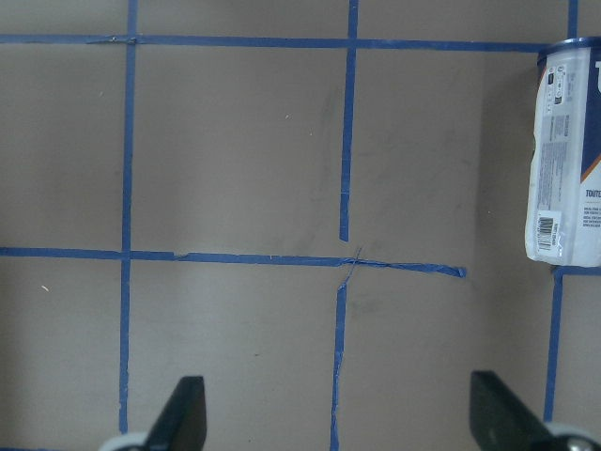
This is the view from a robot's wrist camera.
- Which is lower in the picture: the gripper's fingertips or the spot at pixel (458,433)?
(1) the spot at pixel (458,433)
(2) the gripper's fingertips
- 1
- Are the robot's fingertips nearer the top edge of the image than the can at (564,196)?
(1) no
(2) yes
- 1
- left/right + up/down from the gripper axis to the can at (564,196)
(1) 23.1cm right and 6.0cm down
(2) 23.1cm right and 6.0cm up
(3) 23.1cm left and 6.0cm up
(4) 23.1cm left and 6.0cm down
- 2
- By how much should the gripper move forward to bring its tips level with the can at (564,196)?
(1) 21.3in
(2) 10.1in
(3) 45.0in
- 2
